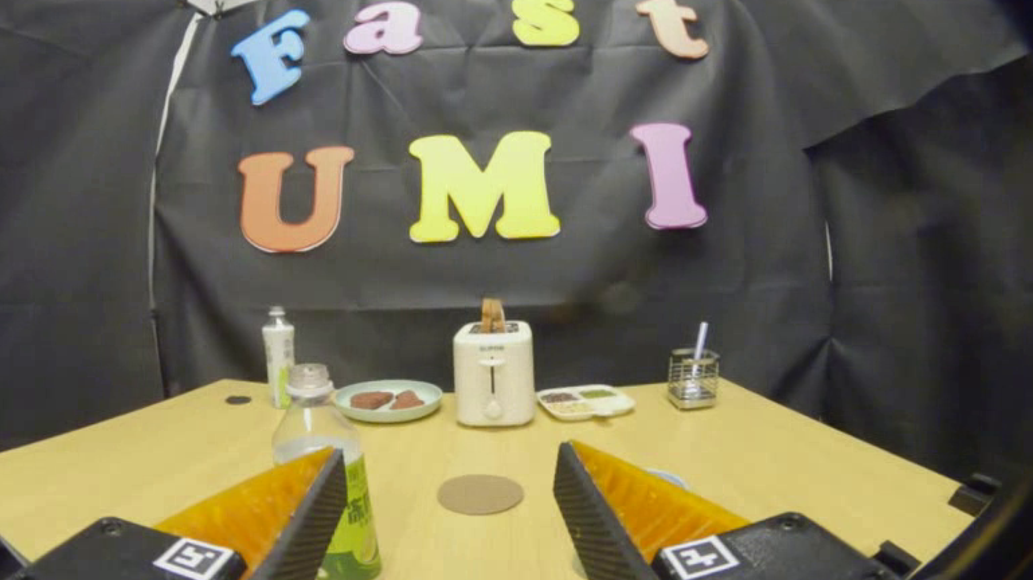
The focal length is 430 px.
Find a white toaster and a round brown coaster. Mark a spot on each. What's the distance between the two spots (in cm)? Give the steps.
White toaster: at (493, 355), depth ~ 63.7 cm
Round brown coaster: at (476, 493), depth ~ 41.2 cm
Offset across the image ~ 13.9 cm
Depth offset = 63.7 - 41.2 = 22.5 cm
Total distance = sqrt(offset across the image**2 + depth offset**2) = sqrt(13.9**2 + 22.5**2) = 26.4 cm
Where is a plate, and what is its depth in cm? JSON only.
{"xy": [422, 388], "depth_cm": 82.6}
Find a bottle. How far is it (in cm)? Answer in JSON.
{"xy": [315, 428], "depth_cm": 23.5}
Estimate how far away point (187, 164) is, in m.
0.98
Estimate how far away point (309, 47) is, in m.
1.05
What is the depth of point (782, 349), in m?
0.84
